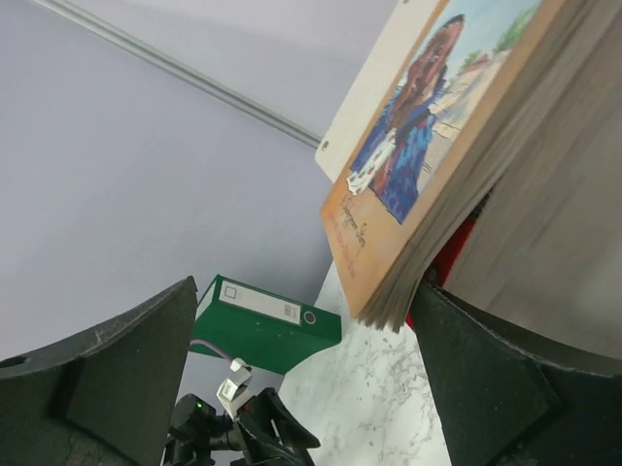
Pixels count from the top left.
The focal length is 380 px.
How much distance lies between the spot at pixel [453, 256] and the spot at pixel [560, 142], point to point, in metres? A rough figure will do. 0.05 metres
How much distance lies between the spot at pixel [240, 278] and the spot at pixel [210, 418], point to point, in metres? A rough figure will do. 0.44 metres
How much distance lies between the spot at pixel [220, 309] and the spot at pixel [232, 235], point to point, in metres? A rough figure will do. 0.28 metres
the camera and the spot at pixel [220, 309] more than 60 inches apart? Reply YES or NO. NO
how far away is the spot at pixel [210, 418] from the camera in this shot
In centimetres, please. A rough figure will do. Around 64 centimetres.
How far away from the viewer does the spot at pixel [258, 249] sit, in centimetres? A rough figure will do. The depth is 103 centimetres.
